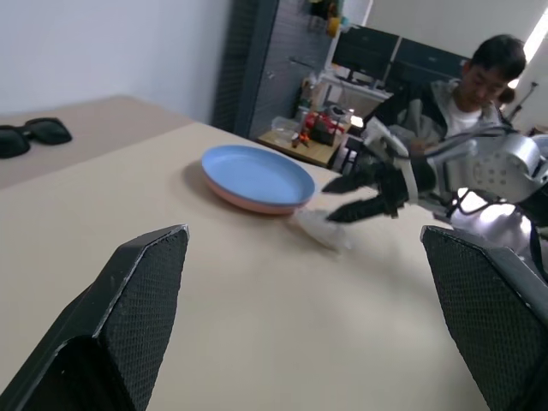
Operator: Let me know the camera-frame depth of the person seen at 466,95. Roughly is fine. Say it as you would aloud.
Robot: One hundred eighteen centimetres.
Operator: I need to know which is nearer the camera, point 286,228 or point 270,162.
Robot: Point 286,228.
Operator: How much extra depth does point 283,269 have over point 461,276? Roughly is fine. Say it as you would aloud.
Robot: Thirty-two centimetres.
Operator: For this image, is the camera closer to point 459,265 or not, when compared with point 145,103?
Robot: Yes.
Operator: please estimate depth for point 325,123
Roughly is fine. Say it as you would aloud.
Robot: One hundred forty-nine centimetres.
